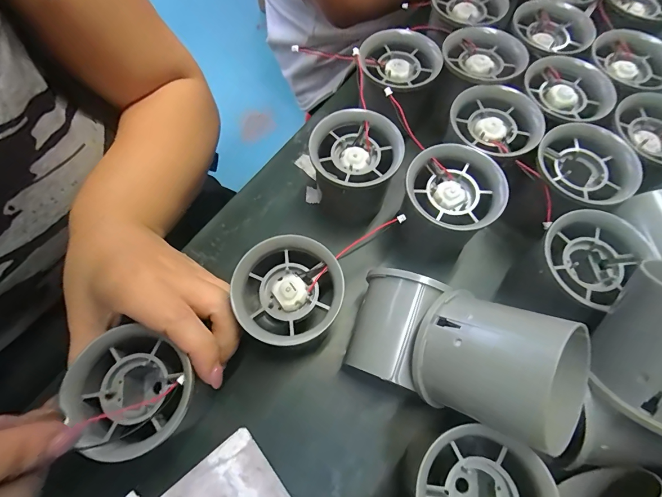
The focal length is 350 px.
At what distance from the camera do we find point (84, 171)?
218 millimetres

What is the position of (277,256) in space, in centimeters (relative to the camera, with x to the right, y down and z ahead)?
(-2.9, 0.4, 18.9)

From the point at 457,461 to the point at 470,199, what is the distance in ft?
0.441

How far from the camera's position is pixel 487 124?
221 millimetres

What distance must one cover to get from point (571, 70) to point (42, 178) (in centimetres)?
34.2

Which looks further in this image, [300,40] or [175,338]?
[300,40]

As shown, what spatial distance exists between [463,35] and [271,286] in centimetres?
22.7

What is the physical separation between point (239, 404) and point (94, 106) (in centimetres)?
20.7

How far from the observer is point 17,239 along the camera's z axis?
0.653ft

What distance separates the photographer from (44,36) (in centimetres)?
17.8

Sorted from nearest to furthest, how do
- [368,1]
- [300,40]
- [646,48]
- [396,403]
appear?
[396,403]
[646,48]
[368,1]
[300,40]

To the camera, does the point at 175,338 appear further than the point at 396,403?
No

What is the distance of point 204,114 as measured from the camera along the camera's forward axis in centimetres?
27.1

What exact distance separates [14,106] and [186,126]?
101 mm

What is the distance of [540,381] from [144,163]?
0.805 feet

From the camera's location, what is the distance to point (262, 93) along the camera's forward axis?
54.83 inches

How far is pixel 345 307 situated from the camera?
246 millimetres

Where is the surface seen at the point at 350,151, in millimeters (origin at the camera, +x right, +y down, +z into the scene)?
(12, -61, 219)

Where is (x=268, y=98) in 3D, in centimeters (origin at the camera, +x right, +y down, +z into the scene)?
(-25.0, -60.0, 138.6)

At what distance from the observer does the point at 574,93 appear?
0.744 ft

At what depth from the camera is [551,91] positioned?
229 millimetres

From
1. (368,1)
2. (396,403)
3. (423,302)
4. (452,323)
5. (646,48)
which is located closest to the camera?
(452,323)

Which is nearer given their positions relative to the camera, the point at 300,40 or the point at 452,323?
the point at 452,323
